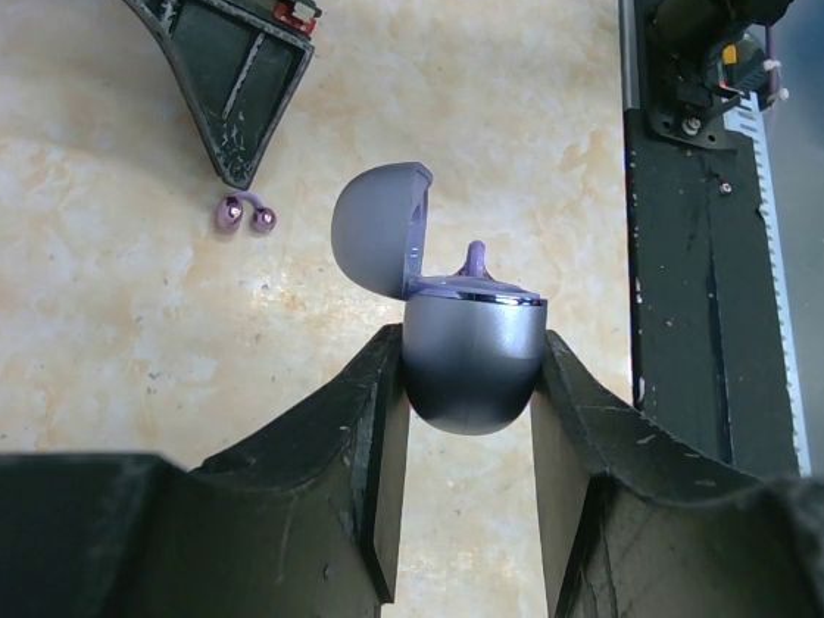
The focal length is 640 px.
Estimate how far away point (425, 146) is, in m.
0.396
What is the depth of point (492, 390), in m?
0.112
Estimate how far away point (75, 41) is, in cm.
33.9
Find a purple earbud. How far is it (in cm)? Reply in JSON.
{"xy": [230, 212], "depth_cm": 32.8}
